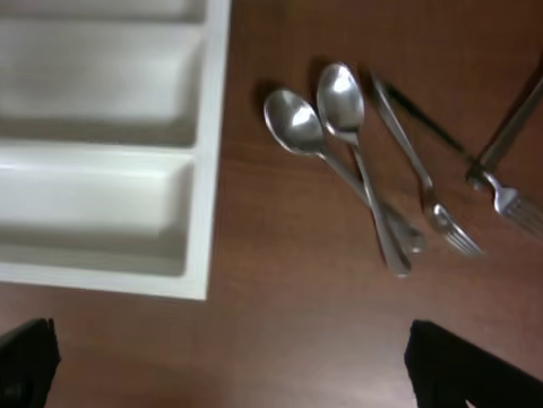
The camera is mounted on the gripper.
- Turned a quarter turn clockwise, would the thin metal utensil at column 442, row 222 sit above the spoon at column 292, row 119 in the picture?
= no
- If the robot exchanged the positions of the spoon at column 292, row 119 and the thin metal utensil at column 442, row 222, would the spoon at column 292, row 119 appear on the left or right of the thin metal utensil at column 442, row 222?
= right
